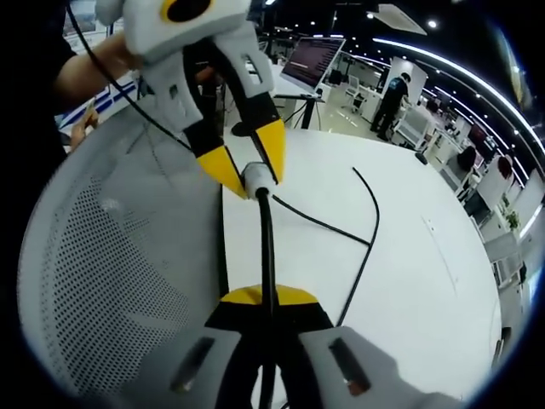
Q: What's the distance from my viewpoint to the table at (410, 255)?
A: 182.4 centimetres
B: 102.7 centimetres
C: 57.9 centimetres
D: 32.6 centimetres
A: D
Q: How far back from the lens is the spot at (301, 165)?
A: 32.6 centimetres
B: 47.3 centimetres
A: B
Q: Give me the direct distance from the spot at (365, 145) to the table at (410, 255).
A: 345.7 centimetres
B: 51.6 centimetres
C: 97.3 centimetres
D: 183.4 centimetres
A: B
